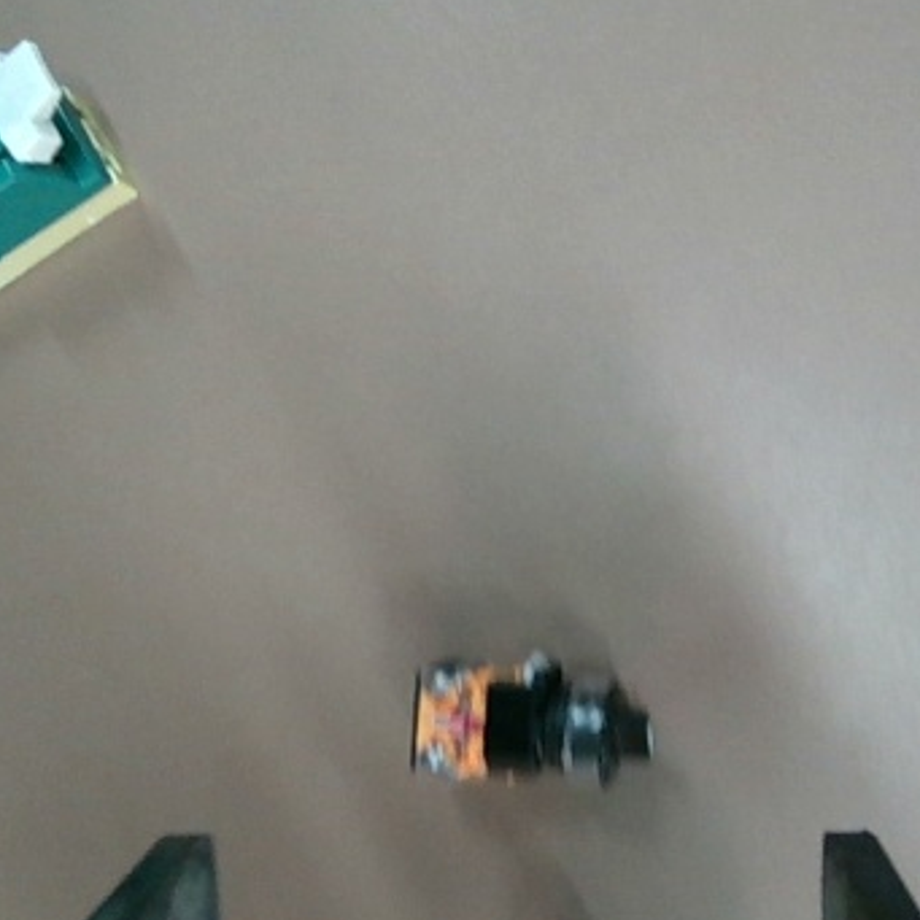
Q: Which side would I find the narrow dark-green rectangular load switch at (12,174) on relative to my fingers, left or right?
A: left
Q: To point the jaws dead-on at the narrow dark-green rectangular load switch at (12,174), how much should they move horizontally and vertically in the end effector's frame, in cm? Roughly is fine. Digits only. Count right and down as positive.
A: (-18, -14)
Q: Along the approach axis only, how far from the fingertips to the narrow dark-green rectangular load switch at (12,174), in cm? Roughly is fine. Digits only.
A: 21
